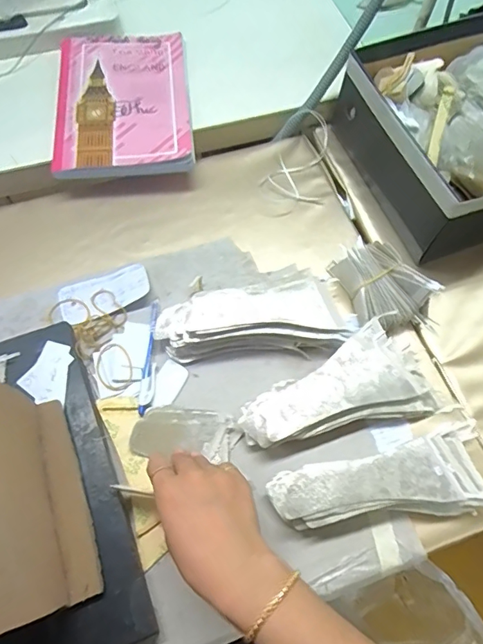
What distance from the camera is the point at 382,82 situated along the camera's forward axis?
1.917 feet

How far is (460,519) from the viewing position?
1.412ft

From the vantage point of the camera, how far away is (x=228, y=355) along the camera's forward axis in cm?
50.6

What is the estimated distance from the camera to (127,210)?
59.2cm

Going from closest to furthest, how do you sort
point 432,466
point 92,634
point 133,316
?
point 92,634
point 432,466
point 133,316

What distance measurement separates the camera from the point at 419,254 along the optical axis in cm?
56.1

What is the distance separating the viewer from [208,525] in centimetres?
33.3

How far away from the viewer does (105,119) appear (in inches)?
23.61

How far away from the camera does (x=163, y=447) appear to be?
447 mm

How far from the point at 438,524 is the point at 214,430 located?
8.89 inches

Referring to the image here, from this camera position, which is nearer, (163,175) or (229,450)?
(229,450)

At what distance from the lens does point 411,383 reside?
0.46 m

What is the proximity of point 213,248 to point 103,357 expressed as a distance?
0.600 ft

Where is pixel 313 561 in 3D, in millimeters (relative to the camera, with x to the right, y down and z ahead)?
(65, 216, 420)

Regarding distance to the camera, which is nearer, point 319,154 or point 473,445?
point 473,445

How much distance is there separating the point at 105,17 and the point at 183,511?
0.71m

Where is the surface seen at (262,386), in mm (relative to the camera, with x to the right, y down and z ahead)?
(22, 69, 496)

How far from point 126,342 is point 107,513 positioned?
0.17 metres

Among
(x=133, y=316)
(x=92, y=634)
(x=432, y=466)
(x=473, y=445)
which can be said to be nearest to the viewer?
(x=92, y=634)

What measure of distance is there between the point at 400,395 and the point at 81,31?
661mm

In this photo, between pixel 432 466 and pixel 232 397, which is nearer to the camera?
pixel 432 466

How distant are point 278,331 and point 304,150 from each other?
11.37 inches

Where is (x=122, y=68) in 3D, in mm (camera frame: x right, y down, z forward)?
(-163, -348, 648)
